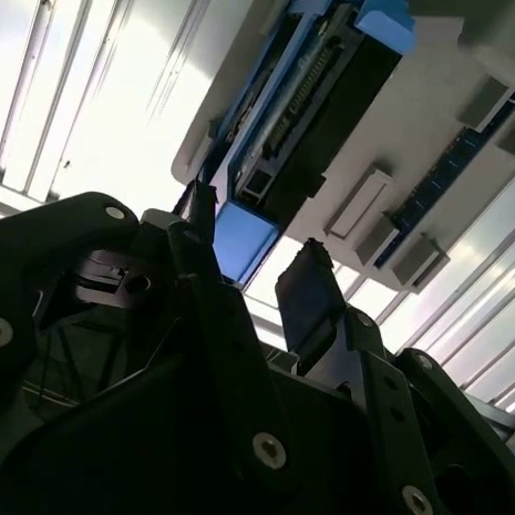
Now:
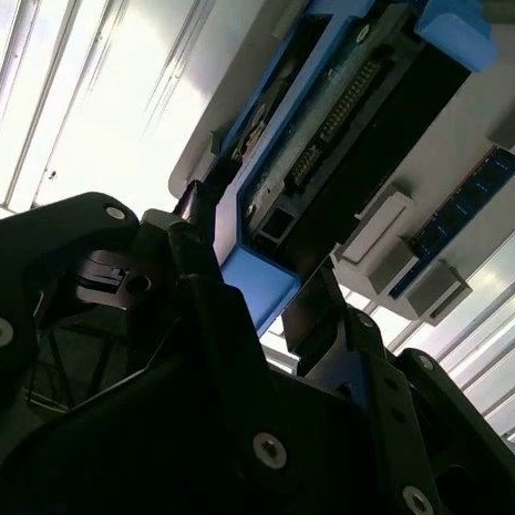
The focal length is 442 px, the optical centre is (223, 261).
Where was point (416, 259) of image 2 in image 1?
[397, 231]
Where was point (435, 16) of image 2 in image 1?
[366, 12]
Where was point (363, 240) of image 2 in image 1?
[349, 216]
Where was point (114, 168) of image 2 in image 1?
[122, 157]
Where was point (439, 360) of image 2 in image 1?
[426, 330]
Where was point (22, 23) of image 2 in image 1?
[39, 28]
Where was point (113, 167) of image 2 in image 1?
[121, 156]
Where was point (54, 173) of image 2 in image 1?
[68, 162]
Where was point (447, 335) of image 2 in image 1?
[432, 304]
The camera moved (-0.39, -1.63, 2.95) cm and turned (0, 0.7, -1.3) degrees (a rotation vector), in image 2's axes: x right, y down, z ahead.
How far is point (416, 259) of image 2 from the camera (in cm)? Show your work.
In image 1: (397, 231)
Lens distortion: small
With the camera's turn undone = (397, 231) rotated by (0, -0.7, 1.3) degrees = (391, 235)
Disparity in x = 391 - 416 = -25 px
Pixels from centre = 391 - 223 = 168 px
Depth = (focal length * move right - pixels from centre * move ahead) / disparity = (442 * (-0.39) - 168 * 2.95) / (-25) = (-172.38 - 495.6) / (-25) = -667.98 / (-25) = 26.7 cm
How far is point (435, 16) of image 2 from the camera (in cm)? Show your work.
In image 1: (366, 12)
Lens distortion: small
With the camera's turn undone = (366, 12) rotated by (0, -0.7, 1.3) degrees = (366, 16)
Disparity in x = 366 - 435 = -69 px
Pixels from centre = 366 - 223 = 143 px
Depth = (focal length * move right - pixels from centre * move ahead) / disparity = (442 * (-0.39) - 143 * 2.95) / (-69) = (-172.38 - 421.85) / (-69) = -594.23 / (-69) = 8.6 cm
